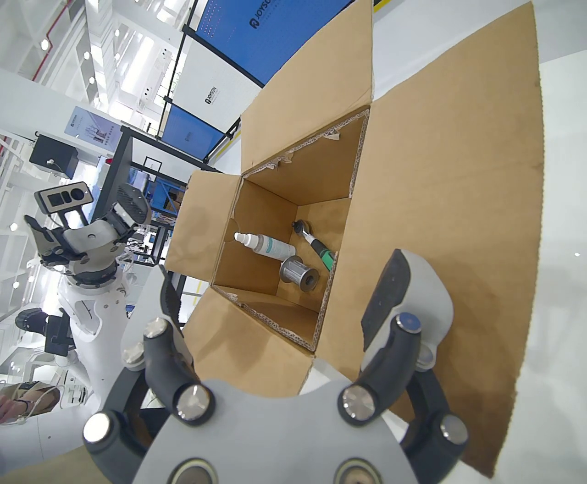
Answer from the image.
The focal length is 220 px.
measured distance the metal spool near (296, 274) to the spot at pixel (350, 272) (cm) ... 22
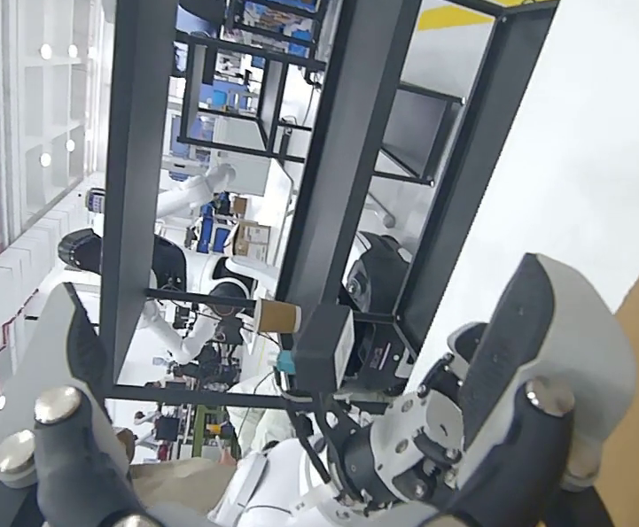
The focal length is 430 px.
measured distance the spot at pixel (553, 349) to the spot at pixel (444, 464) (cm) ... 23
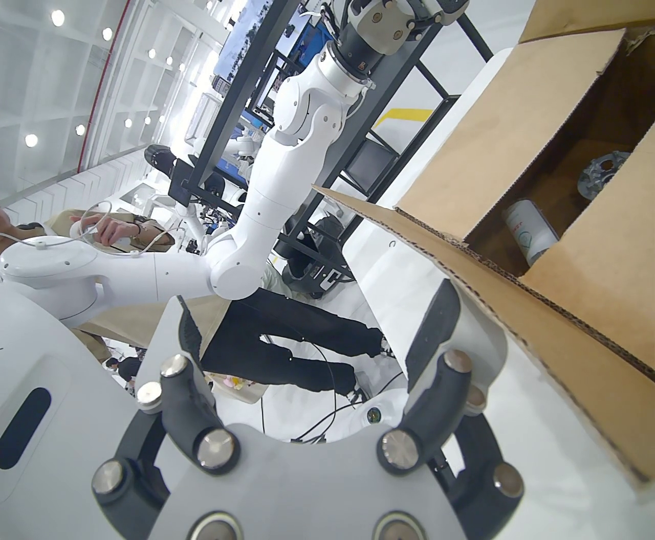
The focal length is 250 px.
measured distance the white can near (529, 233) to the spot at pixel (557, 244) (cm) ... 13
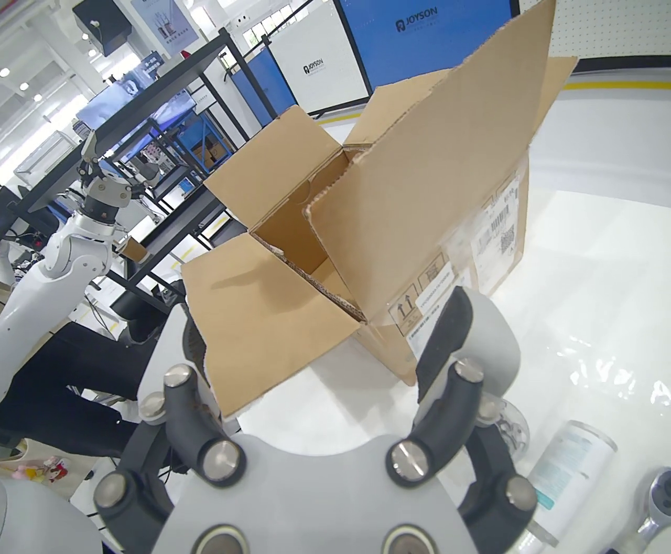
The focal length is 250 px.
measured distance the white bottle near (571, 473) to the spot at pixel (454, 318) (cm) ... 22
